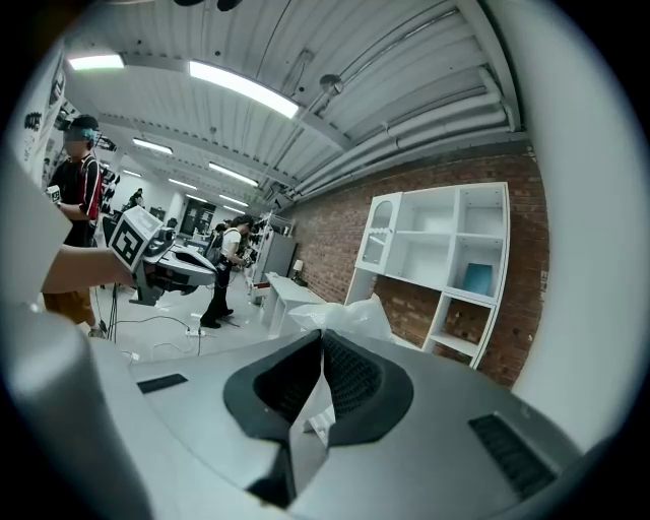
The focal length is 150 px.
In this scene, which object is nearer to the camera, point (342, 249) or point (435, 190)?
point (435, 190)

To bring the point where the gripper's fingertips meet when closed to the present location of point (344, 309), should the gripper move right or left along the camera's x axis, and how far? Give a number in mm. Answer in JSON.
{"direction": "right", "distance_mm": 24}

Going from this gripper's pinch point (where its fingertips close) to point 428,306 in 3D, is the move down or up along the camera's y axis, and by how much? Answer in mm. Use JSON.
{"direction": "down", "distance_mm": 309}

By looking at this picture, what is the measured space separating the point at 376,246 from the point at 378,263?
14.3cm

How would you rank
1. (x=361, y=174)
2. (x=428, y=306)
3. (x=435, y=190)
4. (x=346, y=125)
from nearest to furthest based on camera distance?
(x=435, y=190) < (x=428, y=306) < (x=346, y=125) < (x=361, y=174)

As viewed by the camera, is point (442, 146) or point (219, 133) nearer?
point (442, 146)

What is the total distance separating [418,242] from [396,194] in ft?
1.352

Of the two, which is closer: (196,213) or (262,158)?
(262,158)

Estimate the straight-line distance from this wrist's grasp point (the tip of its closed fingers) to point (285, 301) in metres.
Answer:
1.594

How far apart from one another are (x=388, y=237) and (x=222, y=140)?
346.0 centimetres

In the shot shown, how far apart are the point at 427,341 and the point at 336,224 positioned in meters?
1.851

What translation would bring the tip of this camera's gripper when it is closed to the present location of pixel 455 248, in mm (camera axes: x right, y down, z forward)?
(753, -108, 605)

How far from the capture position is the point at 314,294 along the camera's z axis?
2.171 m

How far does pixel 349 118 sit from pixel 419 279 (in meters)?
1.894

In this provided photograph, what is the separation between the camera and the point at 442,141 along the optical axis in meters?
0.951

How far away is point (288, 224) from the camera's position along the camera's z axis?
11.642 feet

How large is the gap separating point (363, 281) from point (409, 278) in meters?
0.407

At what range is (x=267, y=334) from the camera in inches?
77.76

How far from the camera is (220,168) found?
270.0cm

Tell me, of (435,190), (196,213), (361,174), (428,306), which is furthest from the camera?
(196,213)

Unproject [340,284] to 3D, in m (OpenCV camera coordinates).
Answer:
(0.208, 0.329, 1.850)

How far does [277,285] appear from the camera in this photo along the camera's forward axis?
2.009 meters

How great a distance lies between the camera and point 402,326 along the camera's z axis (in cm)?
110.9

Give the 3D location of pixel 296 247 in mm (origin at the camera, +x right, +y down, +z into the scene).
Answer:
(-592, -229, 3246)

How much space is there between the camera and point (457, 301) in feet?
2.735

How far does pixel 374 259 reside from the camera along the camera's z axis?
3.768ft

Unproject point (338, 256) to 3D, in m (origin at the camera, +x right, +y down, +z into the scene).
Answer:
(0.199, -0.021, 2.016)
